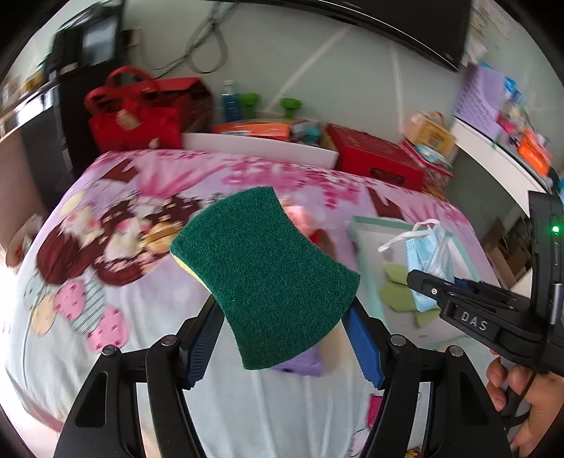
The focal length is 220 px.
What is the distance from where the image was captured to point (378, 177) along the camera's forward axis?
618 millimetres

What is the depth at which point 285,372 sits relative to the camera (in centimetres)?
19.4

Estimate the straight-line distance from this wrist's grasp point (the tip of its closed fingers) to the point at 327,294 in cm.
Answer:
3.7

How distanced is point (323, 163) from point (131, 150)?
0.541 meters

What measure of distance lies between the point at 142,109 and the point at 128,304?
1.425ft

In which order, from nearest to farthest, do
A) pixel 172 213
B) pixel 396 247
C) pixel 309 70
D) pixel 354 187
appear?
pixel 172 213, pixel 396 247, pixel 354 187, pixel 309 70

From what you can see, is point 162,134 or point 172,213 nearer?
point 172,213

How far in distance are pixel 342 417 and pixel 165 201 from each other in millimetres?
401

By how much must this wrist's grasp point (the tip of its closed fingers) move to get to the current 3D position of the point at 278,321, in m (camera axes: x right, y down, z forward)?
(-0.001, 0.002, -0.035)

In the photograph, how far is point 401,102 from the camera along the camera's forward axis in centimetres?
64.3

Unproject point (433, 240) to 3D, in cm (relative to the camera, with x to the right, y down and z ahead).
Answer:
(15.1, -0.2, 17.6)

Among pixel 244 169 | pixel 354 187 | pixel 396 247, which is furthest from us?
pixel 354 187

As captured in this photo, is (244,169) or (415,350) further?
(244,169)

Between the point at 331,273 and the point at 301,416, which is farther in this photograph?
the point at 301,416

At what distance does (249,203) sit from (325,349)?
0.608 ft

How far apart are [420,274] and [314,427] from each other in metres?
0.180

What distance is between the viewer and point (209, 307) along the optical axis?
95 mm

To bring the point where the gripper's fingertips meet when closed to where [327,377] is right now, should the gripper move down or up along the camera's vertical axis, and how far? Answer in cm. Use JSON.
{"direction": "down", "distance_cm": 11.0}

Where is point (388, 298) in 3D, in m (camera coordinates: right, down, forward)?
(0.155, 0.081, 0.278)

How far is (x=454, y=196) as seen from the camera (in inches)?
38.11

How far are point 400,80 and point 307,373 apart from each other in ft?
3.157

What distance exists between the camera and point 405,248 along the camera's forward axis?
36.0cm

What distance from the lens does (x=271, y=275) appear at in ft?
0.344

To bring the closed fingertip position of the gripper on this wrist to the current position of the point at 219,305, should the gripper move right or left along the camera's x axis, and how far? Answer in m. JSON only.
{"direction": "left", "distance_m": 0.030}

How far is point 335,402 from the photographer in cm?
17.7

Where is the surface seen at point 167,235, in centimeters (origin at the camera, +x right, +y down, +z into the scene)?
(-15.3, -0.9, 26.5)

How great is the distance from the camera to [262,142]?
497mm
